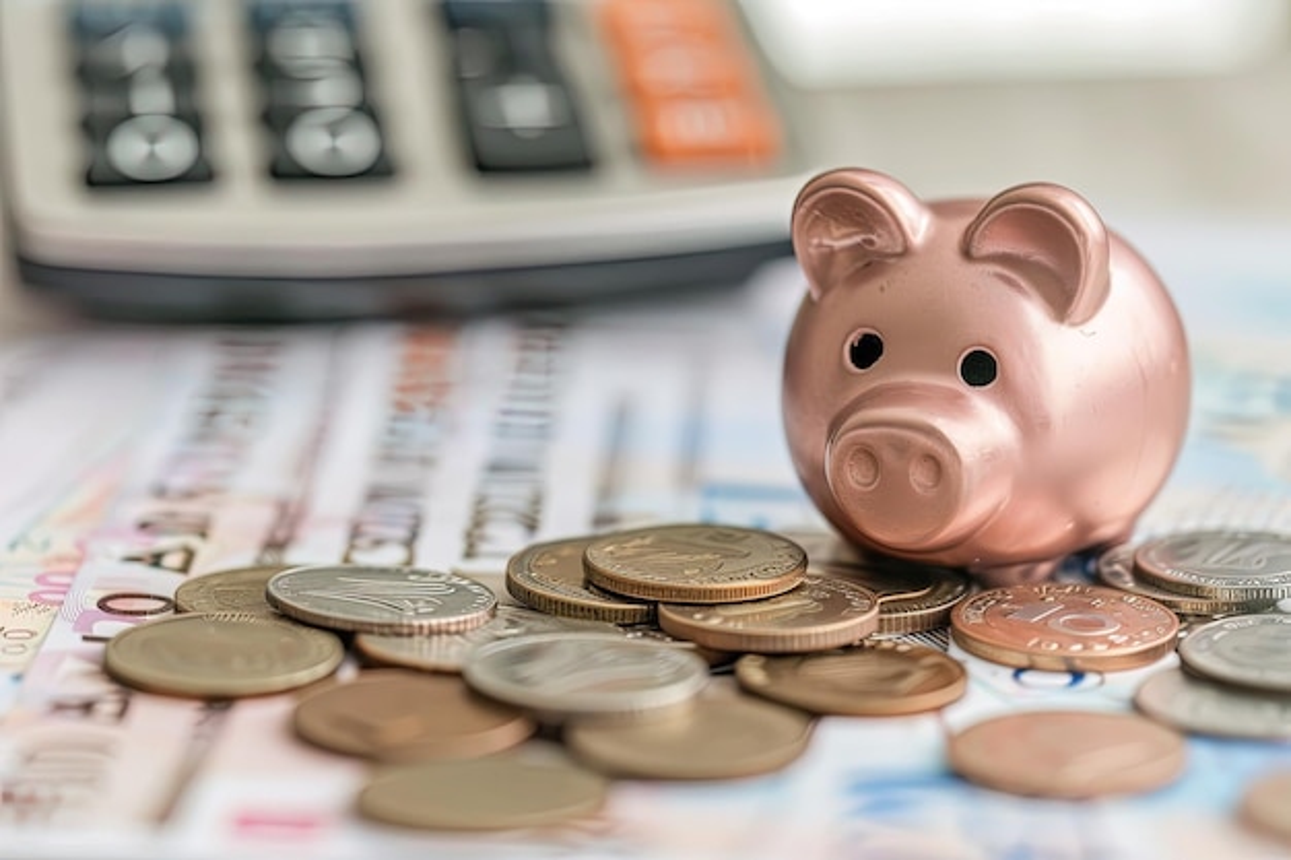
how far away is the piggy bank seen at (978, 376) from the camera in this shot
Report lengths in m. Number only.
0.305
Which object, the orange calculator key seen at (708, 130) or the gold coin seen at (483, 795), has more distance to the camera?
orange calculator key
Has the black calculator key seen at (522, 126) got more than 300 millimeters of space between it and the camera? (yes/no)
yes
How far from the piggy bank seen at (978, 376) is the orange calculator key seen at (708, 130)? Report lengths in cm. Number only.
14.8
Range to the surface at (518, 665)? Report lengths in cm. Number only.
28.4
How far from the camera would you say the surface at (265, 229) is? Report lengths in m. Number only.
0.414
